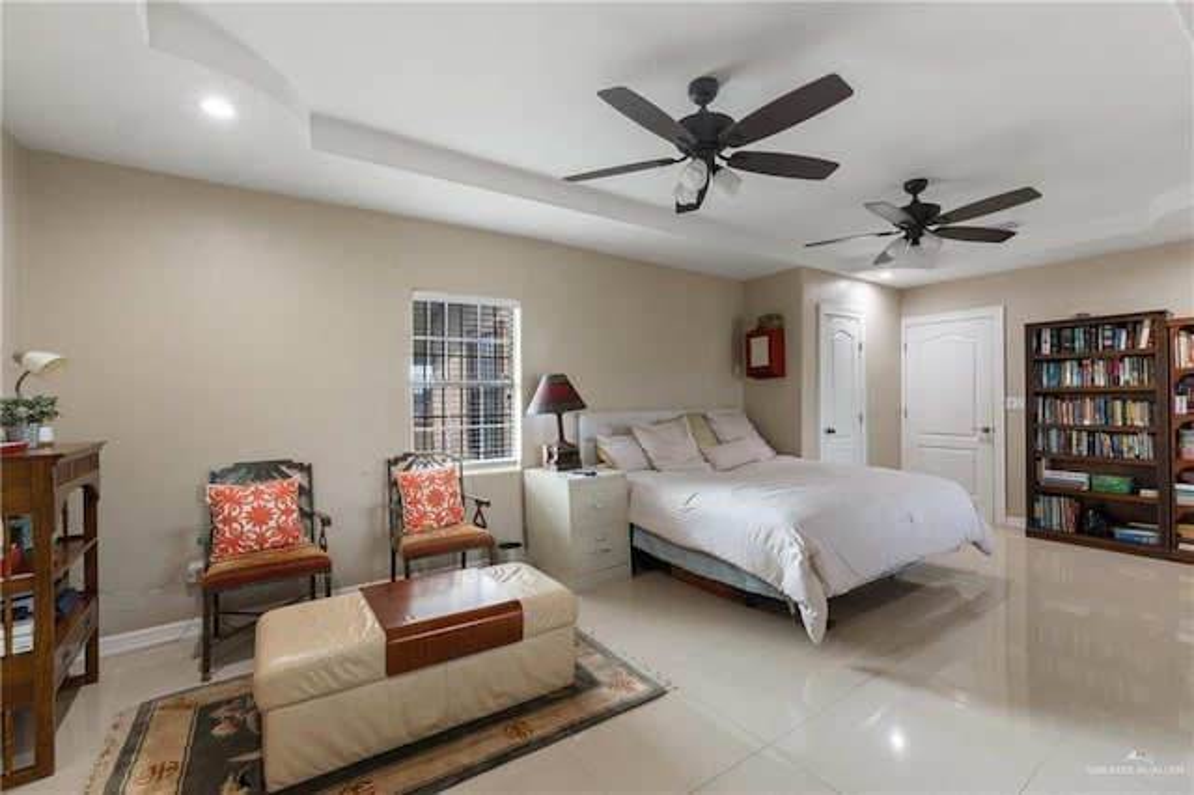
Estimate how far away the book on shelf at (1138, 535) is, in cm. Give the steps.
Edge pixels: (1112, 532), (1159, 536)
True span ≈ 37.8 cm
Span in the image = √((1159 − 1112)² + (536 − 532)²) = 47 px
Focal length ≈ 520 px
Depth = focal length × true span / span in the image = 520 × 37.8 / 47 = 418.2 cm
